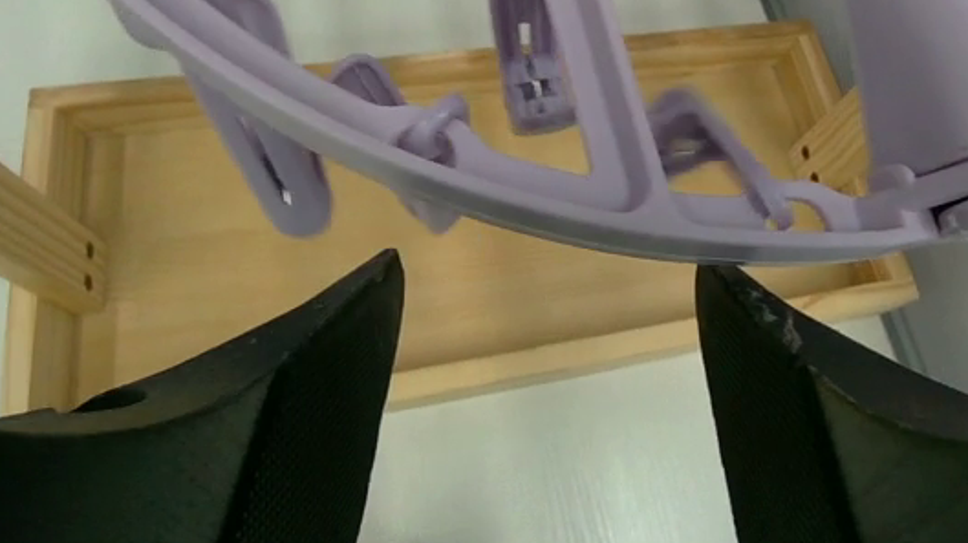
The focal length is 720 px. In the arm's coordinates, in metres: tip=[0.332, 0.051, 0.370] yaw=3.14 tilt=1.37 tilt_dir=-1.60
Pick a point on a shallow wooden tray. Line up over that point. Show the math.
Shallow wooden tray: at (505, 308)
Going straight down, the gripper lands at: (547, 264)
Gap right in the picture: about 0.016 m (measured parallel to the ground, though from here the point appears left of the landing spot)
Gap up in the picture: about 0.096 m (measured parallel to the ground, though from here the point appears below the landing spot)
Picture right, in the arm's axes = (cos(yaw), sin(yaw)) = (cos(3.14), sin(3.14)) = (-1.000, 0.002)
Picture up, in the arm's axes = (-sin(yaw), cos(yaw)) = (-0.002, -1.000)
Move = gap right * picture right + gap up * picture up = 0.016 * (-1.000, 0.002) + 0.096 * (-0.002, -1.000) = (-0.016, -0.096) m
Target = tip + move = (0.332, 0.051) + (-0.016, -0.096) = (0.316, -0.045) m
Distance to move = sqrt((-0.016)^2 + (-0.096)^2) = 0.097 m
Already lined up (within 0.02 m)? 0.097 >= 0.02, so no
